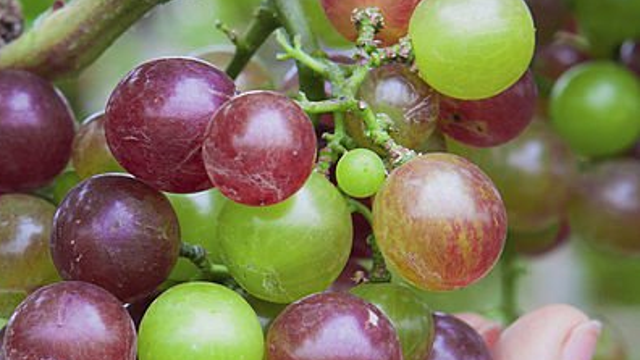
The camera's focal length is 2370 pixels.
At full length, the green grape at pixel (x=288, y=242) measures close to 2 cm.
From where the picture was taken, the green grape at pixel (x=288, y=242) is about 35 cm away.
